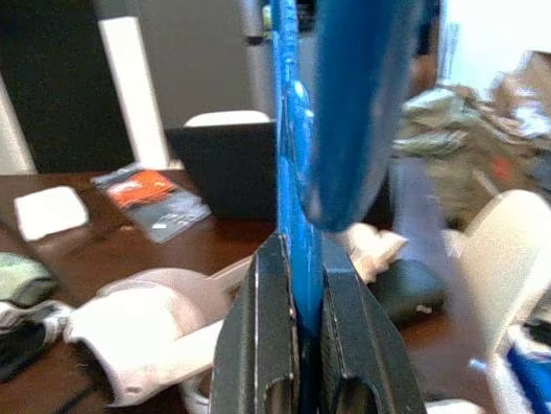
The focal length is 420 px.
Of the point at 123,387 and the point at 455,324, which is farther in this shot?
the point at 455,324

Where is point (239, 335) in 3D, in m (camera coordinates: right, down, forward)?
(-0.006, 0.022, 0.073)

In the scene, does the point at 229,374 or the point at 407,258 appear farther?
the point at 407,258

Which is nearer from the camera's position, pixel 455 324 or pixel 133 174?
pixel 455 324

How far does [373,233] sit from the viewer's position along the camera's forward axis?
1.548 feet

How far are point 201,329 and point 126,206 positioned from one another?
502mm

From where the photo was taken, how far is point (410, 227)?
0.60 metres

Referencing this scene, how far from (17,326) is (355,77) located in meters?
0.51

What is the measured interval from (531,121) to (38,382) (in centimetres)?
129.8

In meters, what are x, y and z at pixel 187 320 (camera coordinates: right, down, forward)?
(-0.065, 0.083, 0.314)

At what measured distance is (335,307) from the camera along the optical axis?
7.7 cm

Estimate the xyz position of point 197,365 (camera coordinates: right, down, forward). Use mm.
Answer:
(-55, 111, 302)

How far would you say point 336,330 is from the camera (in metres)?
0.07

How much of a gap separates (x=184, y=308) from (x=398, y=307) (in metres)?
0.23

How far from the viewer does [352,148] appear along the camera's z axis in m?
0.06

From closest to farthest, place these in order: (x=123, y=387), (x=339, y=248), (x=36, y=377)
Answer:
(x=339, y=248) → (x=123, y=387) → (x=36, y=377)

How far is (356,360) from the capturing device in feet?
0.23

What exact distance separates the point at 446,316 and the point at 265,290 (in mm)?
420

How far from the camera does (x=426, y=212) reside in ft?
2.10

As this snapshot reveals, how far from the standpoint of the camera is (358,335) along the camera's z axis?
0.238ft

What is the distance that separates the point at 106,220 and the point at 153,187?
0.12 m

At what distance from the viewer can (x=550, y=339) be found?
1056mm

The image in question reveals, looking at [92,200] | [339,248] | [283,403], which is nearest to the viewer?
[283,403]
